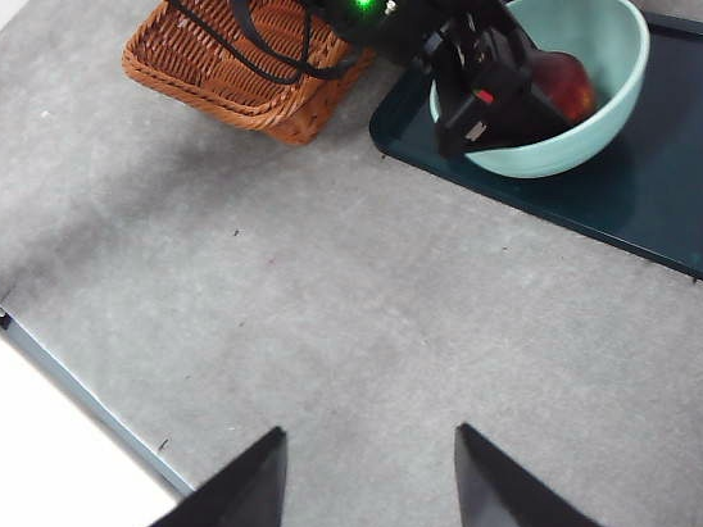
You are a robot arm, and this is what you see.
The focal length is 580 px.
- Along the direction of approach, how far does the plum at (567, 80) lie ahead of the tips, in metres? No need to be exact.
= 0.23
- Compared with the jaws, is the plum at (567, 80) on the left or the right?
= right
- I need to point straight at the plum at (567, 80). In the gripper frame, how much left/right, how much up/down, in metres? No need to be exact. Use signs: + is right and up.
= [0.11, 0.07]
